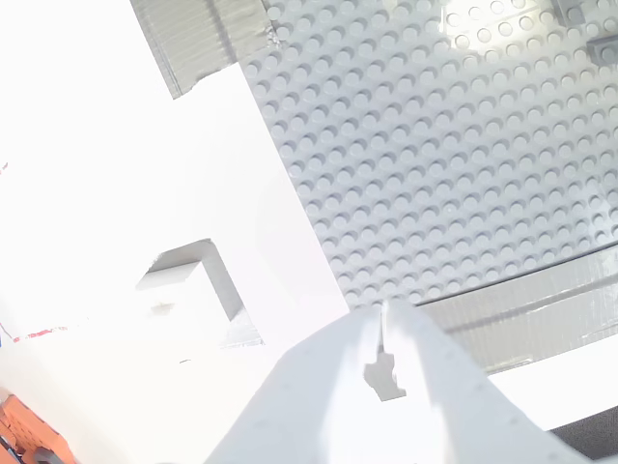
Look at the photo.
> Tell which is farther away: pixel (2,234) or pixel (398,228). Answer in a sentence.
Of the pair pixel (2,234) and pixel (398,228), the one farther out is pixel (2,234).
> If I'm looking through this camera, how far away is the white brick at pixel (182,281)? A rough figure will do. Answer in a sentence.
The range from the camera to the white brick at pixel (182,281) is 8 in.
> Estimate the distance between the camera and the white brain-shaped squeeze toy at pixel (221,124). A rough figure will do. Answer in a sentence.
I can't spot any white brain-shaped squeeze toy.
> Would pixel (245,144) be more than 3 in from the camera in this shot?
yes
